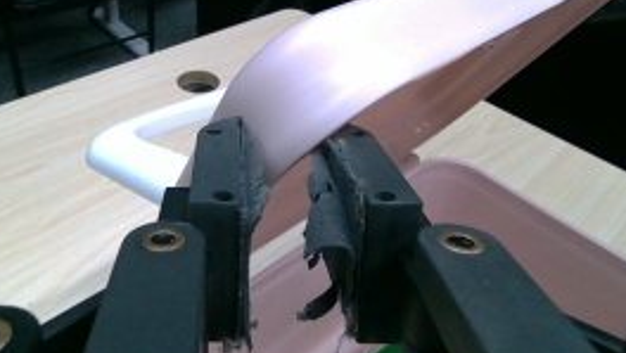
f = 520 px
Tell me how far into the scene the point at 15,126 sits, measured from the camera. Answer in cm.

47.5 centimeters

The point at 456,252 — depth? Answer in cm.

7.2 centimeters

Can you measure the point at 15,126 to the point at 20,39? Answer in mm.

1518 millimeters

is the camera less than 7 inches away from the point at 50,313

no

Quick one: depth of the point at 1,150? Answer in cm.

44.7 centimeters

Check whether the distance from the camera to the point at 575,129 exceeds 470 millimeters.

yes

